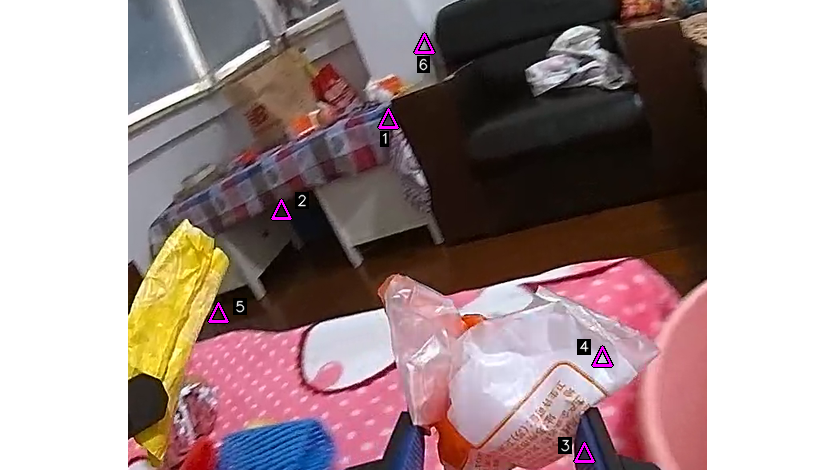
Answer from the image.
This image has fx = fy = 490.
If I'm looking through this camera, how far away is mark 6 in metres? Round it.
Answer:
2.0
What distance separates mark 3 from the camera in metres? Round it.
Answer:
0.1
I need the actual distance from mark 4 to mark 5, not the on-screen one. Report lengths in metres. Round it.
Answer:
2.3
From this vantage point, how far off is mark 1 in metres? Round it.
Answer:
1.6
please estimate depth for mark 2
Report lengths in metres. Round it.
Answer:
2.4
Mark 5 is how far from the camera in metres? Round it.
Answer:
2.2
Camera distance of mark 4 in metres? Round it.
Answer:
0.1
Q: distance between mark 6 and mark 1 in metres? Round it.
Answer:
0.7
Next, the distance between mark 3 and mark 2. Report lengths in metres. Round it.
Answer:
2.4
